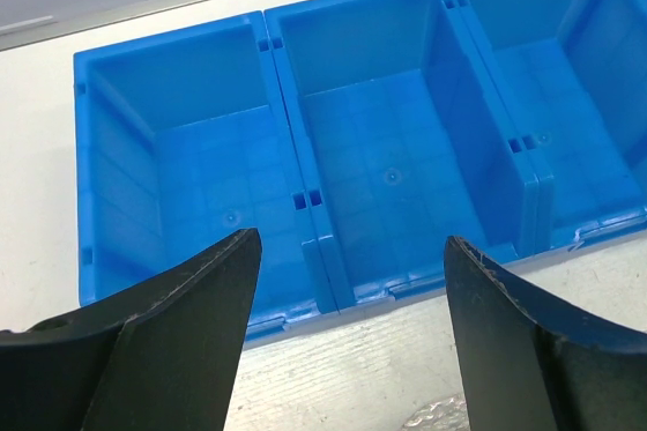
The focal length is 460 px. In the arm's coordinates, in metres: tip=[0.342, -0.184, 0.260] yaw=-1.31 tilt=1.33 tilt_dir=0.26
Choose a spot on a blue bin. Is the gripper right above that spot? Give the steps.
Blue bin: pixel (186, 157)
Where the gripper would land: (363, 340)
Error right in the image: about -0.174 m
Error up in the image: about 0.166 m
Image right, in the arm's axes = (cos(yaw), sin(yaw)) = (cos(-1.31), sin(-1.31)) = (0.258, -0.966)
Image up, in the arm's axes = (-sin(yaw), cos(yaw)) = (0.966, 0.258)
Move = error right * image right + error up * image up = -0.174 * (0.258, -0.966) + 0.166 * (0.966, 0.258) = (0.115, 0.211) m
Goal = tip + move = (0.342, -0.184) + (0.115, 0.211) = (0.457, 0.027) m
Distance to move = sqrt(0.115^2 + 0.211^2) = 0.240 m
Lined up (within 0.02 m)? 0.240 >= 0.02, so no
